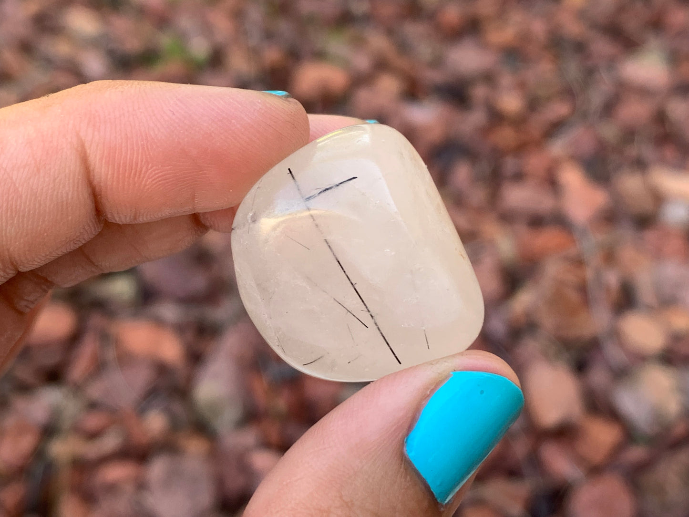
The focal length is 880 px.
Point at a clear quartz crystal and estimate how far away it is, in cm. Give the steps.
Location: (354, 258)
Opposite edges: (288, 157), (420, 362)
Size in the image = √((420 − 288)² + (362 − 157)²) = 244 px
Actual size ≈ 2.6 cm
Depth = focal length × actual size ÷ size in the image = 880 × 2.6 ÷ 244 = 9.4 cm
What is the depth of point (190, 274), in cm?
13.4
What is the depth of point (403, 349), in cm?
9.5
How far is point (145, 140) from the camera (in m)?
0.102
